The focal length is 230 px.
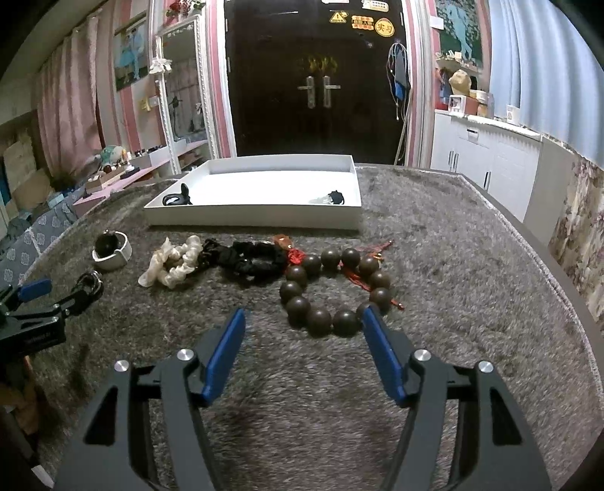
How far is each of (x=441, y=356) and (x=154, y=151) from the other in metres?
1.822

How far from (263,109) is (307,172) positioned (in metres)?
1.521

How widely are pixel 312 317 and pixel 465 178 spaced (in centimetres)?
57.1

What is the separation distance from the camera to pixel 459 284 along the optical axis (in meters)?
0.190

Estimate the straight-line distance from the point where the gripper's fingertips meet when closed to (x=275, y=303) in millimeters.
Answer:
68

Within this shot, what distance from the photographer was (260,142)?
1771 millimetres

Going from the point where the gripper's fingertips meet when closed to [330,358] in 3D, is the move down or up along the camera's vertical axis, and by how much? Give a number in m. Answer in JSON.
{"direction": "down", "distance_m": 0.039}

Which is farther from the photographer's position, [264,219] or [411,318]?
[264,219]

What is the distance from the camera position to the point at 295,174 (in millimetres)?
449

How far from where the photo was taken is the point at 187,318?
0.580 feet

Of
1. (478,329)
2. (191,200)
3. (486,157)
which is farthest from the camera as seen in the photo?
(486,157)

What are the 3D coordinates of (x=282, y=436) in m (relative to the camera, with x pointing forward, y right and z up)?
(0.102, -0.012, -0.109)

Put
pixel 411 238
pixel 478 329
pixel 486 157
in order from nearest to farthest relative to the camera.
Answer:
pixel 478 329 < pixel 411 238 < pixel 486 157

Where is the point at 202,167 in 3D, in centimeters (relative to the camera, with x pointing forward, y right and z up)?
(46.4, -22.5, 18.1)

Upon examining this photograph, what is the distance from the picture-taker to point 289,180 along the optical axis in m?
0.425

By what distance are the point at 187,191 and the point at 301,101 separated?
162.0 centimetres

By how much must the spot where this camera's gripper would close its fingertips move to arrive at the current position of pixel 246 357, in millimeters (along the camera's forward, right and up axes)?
(19, -41, -41)

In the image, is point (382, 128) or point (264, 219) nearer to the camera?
point (264, 219)

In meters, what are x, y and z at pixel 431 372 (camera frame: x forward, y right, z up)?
(0.062, 0.044, -0.042)

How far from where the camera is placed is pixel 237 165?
483 millimetres

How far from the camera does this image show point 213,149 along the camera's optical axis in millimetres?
1488

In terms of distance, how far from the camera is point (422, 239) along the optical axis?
0.254 m

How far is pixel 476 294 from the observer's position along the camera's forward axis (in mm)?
176

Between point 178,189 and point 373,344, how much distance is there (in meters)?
0.427

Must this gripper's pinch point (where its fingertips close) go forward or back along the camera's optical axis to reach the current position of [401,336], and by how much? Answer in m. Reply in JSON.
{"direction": "back", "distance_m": 0.043}

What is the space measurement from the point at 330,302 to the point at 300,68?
6.083 ft

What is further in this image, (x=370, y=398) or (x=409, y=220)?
(x=409, y=220)
